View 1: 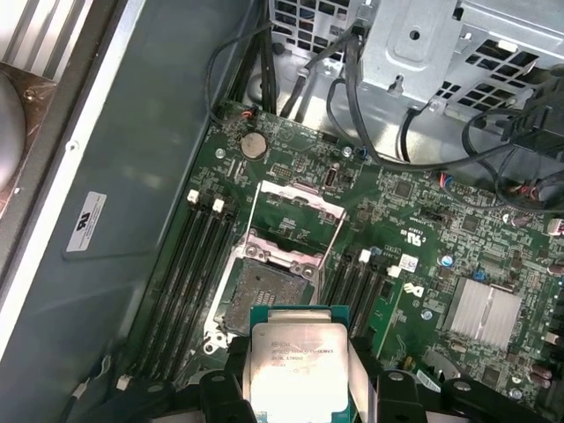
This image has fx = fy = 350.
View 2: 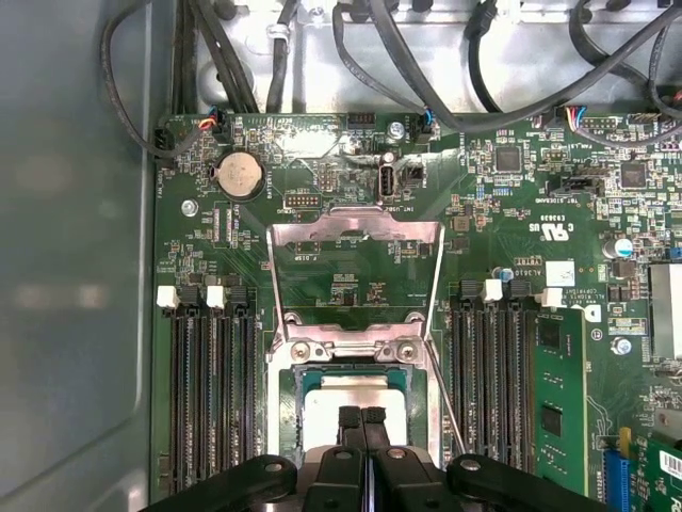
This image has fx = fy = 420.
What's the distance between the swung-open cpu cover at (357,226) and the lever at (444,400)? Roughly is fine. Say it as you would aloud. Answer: nine centimetres
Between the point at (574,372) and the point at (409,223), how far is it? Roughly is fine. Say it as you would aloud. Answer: nine centimetres
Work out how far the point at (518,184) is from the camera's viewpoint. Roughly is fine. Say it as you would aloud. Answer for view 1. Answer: twenty-eight centimetres
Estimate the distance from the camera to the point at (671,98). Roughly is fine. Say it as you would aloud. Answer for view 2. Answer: nineteen centimetres
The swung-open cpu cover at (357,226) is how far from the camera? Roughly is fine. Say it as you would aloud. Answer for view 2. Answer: nineteen centimetres
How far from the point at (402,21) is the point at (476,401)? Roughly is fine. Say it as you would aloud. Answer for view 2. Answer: nineteen centimetres
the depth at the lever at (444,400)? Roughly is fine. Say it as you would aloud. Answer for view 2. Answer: nineteen centimetres
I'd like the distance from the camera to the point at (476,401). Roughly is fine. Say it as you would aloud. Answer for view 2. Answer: nineteen centimetres
